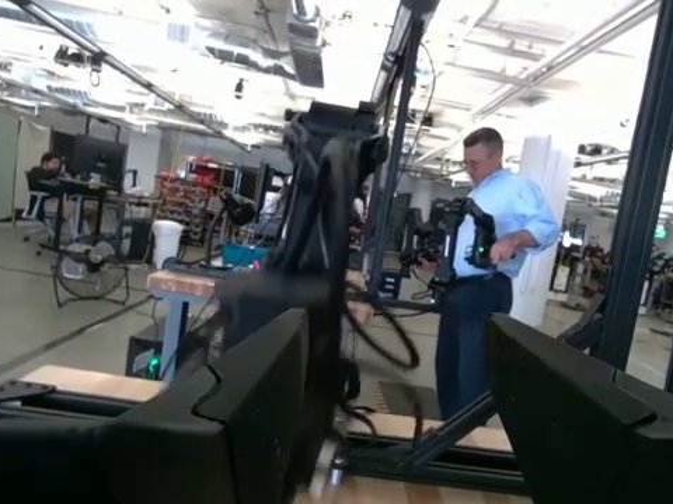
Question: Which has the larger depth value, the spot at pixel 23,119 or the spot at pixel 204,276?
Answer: The spot at pixel 23,119.

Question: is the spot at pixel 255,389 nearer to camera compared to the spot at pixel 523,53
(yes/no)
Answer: Yes.

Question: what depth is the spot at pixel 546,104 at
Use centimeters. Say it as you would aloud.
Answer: Four hundred one centimetres.

